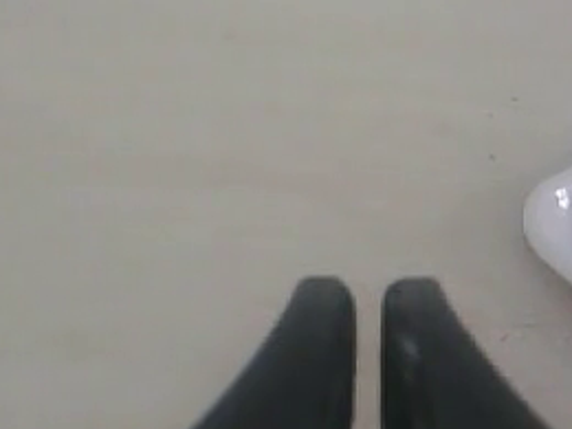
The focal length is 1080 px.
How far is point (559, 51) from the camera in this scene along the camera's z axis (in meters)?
0.492

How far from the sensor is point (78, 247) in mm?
398

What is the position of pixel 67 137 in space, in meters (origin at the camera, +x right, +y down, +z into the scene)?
(-0.088, -0.032, 0.449)

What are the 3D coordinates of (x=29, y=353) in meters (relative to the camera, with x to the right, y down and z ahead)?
(-0.081, 0.043, 0.361)

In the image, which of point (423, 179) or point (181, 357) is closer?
point (181, 357)

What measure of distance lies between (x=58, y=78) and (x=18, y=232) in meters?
0.101

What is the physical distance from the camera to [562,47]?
496mm

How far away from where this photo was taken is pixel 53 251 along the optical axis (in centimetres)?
39.6

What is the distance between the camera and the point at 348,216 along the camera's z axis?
405mm

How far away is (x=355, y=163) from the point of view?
16.90 inches

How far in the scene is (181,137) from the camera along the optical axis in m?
0.447

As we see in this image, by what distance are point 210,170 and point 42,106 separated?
8.6 centimetres

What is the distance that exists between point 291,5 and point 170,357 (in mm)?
229

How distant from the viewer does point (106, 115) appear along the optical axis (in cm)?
45.9

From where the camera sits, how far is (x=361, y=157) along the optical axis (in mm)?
433

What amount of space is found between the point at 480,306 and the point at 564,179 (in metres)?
0.075

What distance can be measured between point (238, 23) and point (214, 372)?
0.712 feet

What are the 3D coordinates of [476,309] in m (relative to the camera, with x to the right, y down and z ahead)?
(0.065, 0.032, 0.368)

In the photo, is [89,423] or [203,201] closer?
[89,423]

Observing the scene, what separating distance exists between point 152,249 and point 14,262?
0.047 m
